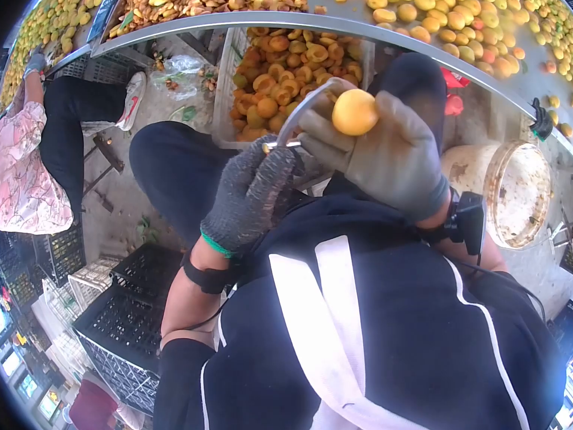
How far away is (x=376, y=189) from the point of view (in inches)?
8.40

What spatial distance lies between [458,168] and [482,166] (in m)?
0.117

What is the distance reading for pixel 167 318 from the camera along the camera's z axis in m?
0.277

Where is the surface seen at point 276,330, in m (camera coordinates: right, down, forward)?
(-0.010, 0.092, 0.168)

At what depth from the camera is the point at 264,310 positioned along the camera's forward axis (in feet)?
0.626

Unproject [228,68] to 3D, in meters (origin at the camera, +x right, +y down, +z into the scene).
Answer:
(-0.153, -0.356, 0.472)

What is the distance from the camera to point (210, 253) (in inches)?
9.65

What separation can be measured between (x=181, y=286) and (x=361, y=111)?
11.20 inches

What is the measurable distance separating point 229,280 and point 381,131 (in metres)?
0.248

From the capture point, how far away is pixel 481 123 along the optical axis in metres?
0.685

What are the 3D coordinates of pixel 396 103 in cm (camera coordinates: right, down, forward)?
(9.1, -9.6, 16.3)

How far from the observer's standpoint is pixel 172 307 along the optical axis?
0.273 m

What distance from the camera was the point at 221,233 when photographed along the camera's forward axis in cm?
22.9

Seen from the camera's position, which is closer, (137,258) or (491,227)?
(491,227)

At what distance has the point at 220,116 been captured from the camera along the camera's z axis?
19.69 inches

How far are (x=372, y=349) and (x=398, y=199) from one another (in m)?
0.141

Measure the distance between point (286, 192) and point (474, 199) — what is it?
197 mm

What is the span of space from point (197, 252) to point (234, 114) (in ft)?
1.390

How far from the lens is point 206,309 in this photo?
27.9 cm
